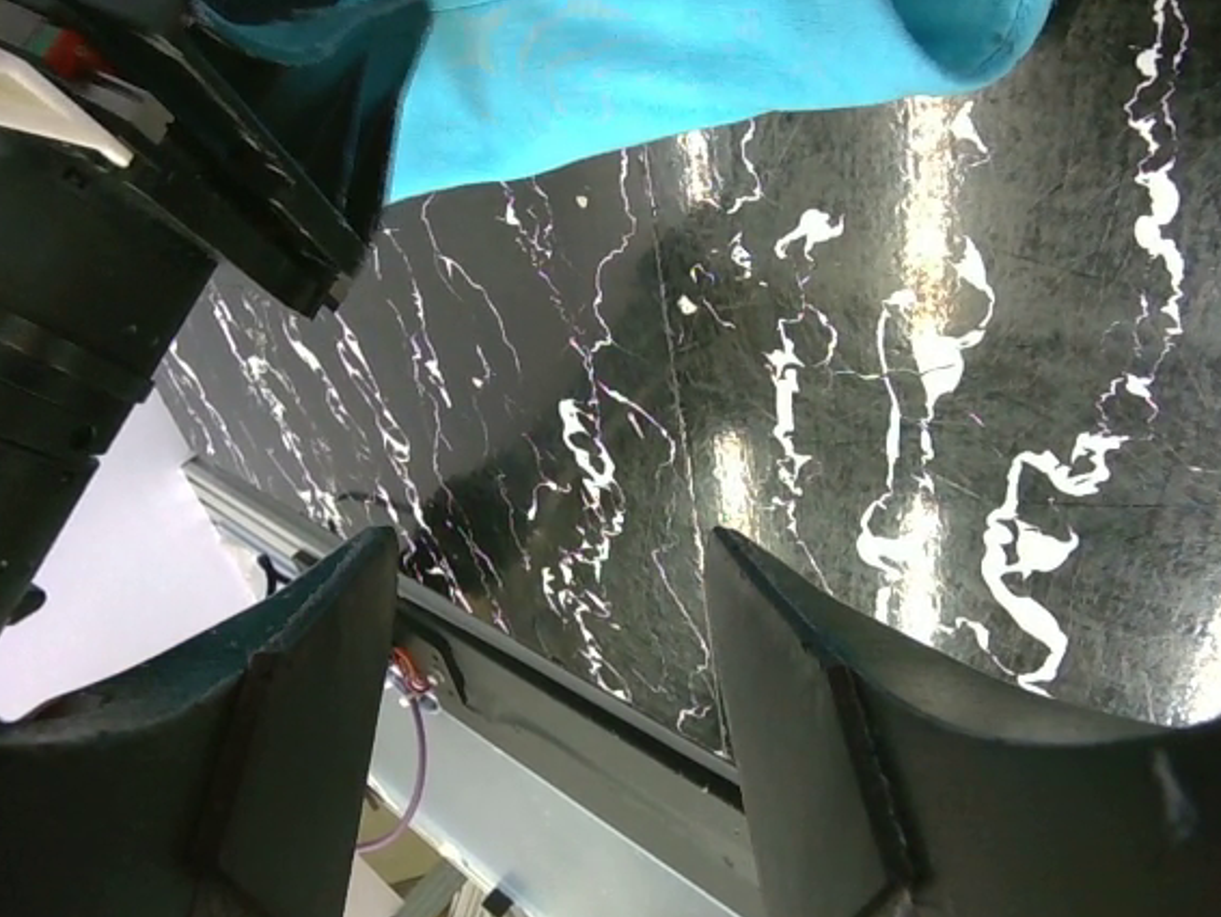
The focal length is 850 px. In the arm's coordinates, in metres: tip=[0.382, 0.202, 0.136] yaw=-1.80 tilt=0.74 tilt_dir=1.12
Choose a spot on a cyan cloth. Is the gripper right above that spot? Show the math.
Cyan cloth: at (596, 29)
Spot straight below the gripper: (872, 264)
Offset right in the picture ≈ -0.077 m
Offset up in the picture ≈ 0.049 m
Picture right, in the arm's axes = (cos(yaw), sin(yaw)) = (cos(-1.80), sin(-1.80)) = (-0.227, -0.974)
Picture up, in the arm's axes = (-sin(yaw), cos(yaw)) = (0.974, -0.227)
Move = offset right × picture right + offset up × picture up = -0.077 × (-0.227, -0.974) + 0.049 × (0.974, -0.227) = (0.065, 0.064) m
Target = tip + move = (0.382, 0.202) + (0.065, 0.064) = (0.447, 0.266) m
Distance to move = √(0.065² + 0.064²) = 0.091 m
Lined up (within 0.02 m)? 0.091 ≥ 0.02, so no
